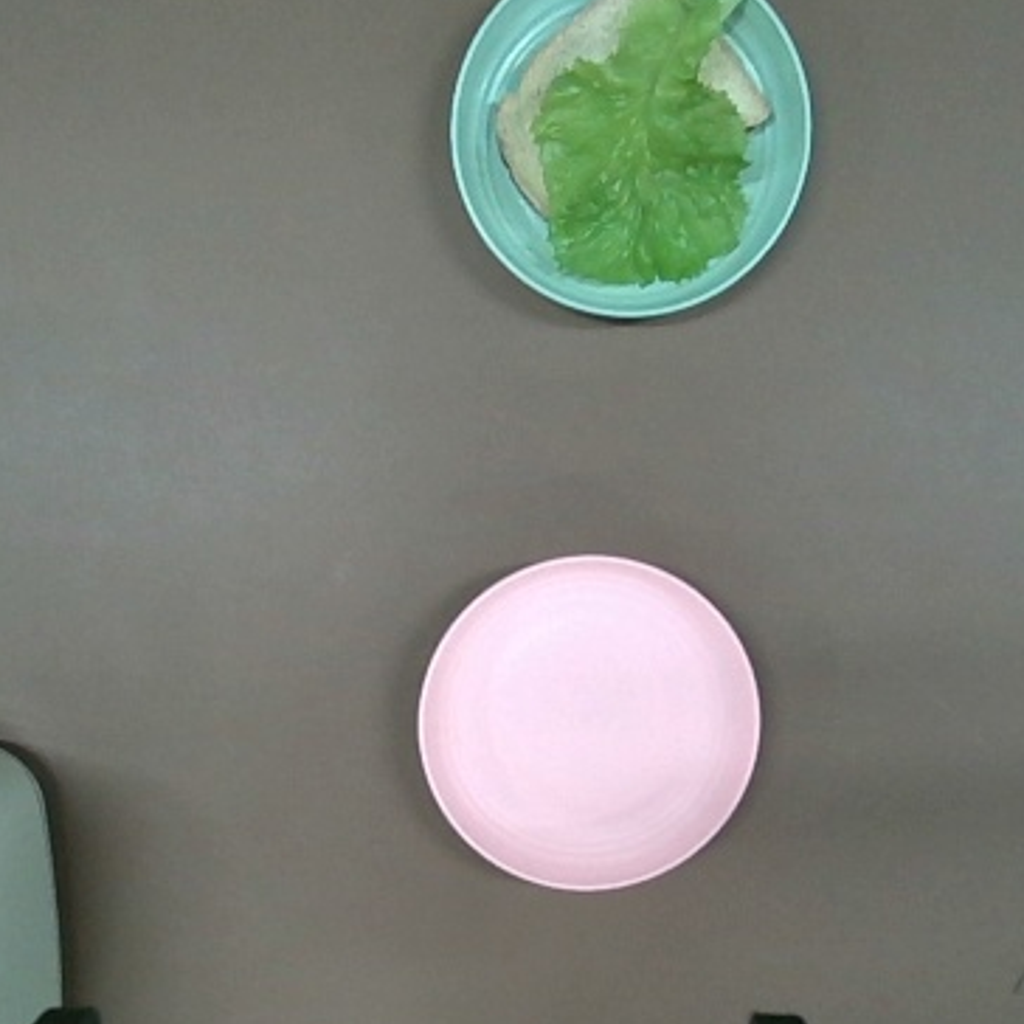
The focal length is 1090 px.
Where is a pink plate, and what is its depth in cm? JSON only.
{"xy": [592, 690], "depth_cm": 66.4}
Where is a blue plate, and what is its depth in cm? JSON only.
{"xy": [786, 133], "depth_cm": 61.2}
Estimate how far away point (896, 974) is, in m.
0.689
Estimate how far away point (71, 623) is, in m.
0.661
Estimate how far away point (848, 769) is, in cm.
67.3
